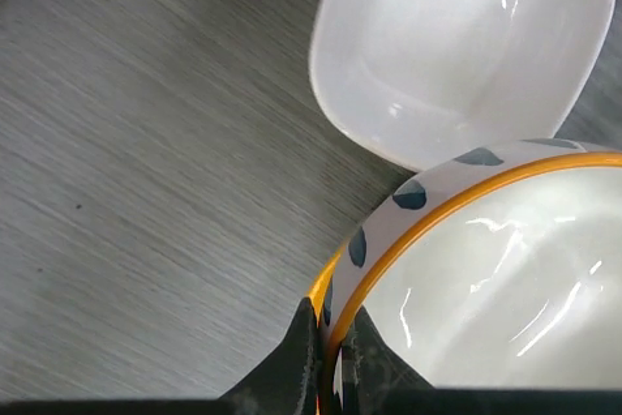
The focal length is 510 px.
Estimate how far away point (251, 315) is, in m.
0.271
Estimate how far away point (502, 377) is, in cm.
17.5
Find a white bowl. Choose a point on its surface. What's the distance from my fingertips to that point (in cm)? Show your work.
Where the fingertips would meet: at (335, 312), depth ≈ 14.9 cm
White bowl: at (457, 43), depth ≈ 22.3 cm
Forward = object depth - fingertip depth = 22.3 - 14.9 = 7.4 cm
Right of the fingertips ≈ 5.2 cm
Down from the fingertips ≈ -10.8 cm
Total distance = √(forward² + right² + down²) = √(7.4² + 5.2² + (-10.8)²) = 14.1 cm
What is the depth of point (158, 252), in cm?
25.6
